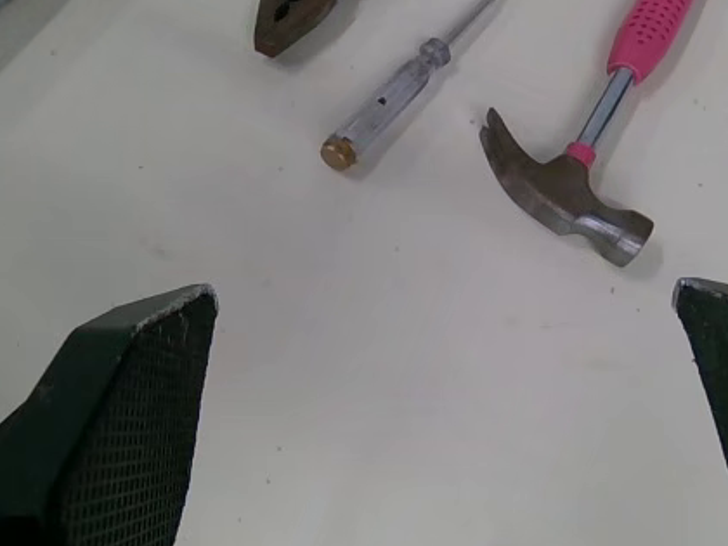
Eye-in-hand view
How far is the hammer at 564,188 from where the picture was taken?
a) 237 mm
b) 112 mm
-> a
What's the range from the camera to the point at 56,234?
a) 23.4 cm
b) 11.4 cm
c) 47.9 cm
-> a
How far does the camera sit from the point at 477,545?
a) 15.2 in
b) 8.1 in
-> b
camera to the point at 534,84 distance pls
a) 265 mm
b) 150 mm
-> a
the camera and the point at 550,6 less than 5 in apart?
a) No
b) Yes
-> a
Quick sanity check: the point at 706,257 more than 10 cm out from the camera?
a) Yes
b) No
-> a
